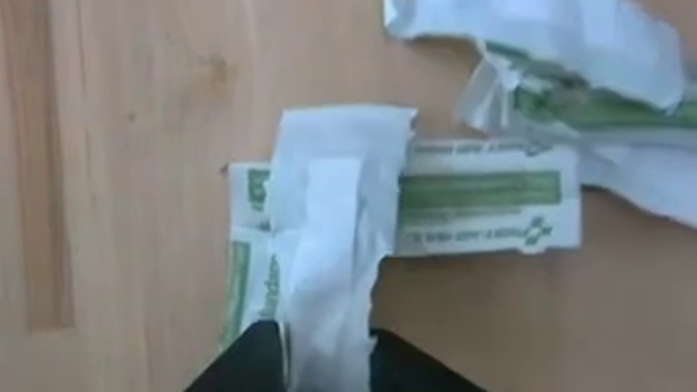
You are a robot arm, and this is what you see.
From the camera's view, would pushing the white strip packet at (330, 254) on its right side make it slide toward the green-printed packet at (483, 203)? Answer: no
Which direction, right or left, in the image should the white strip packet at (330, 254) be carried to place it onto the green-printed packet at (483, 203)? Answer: right
